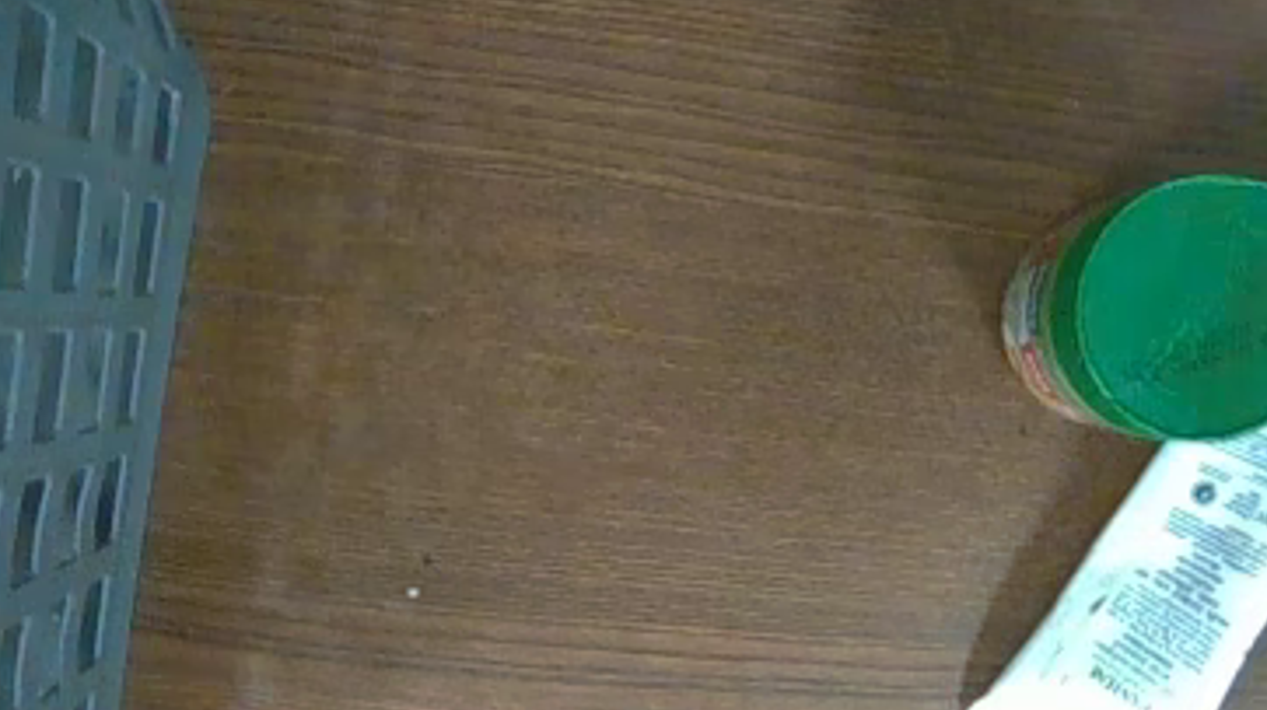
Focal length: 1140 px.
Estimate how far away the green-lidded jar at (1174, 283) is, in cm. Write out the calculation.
Actual size ≈ 6.2 cm
Endpoints: (1174, 183), (1174, 438)
Apparent size = 438 - 183 = 255 px
Distance from the camera = focal length · actual size / apparent size = 1140 · 6.2 / 255 = 27.7 cm
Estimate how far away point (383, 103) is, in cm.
35.6
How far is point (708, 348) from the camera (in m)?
0.362
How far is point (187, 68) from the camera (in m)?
0.332
